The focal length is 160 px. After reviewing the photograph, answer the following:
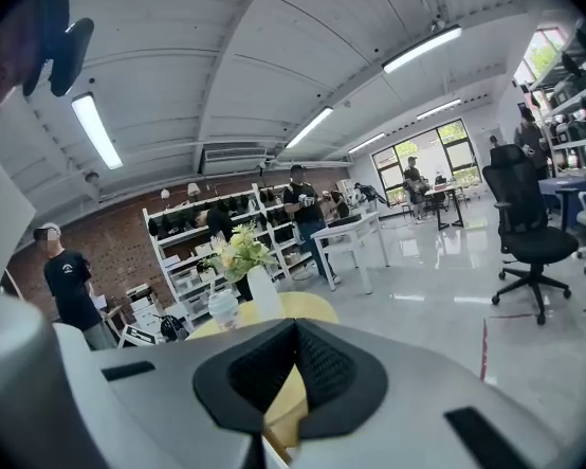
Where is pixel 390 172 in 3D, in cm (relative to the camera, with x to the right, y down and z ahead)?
(332.9, -216.9, 478.5)

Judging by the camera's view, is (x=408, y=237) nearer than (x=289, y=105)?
No

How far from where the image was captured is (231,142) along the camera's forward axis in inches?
107.19

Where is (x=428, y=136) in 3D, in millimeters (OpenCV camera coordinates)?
(3915, -2919, 3372)

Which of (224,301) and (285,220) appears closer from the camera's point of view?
(224,301)

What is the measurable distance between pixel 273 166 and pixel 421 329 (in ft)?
13.723

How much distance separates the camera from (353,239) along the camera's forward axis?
1559mm

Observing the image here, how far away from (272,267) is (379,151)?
514.7cm

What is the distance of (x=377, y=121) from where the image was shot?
10.989ft

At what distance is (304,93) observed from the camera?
6.826 ft

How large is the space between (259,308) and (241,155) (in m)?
3.218

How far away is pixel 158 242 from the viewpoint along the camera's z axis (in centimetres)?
205.1

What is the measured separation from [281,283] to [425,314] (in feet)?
7.628

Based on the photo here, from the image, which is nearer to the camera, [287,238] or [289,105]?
[289,105]

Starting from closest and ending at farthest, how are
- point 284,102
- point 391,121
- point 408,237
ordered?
point 284,102
point 408,237
point 391,121

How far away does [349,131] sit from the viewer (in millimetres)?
3800

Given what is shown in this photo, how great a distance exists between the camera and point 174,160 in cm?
251.5

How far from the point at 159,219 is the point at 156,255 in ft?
2.769

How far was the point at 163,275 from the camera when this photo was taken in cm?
243.4

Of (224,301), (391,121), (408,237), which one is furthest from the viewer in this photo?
(391,121)

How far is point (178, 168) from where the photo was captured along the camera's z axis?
2831 mm

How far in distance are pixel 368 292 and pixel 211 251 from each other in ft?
7.919

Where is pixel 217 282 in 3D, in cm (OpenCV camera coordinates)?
(-125.7, 78.0, 244.0)
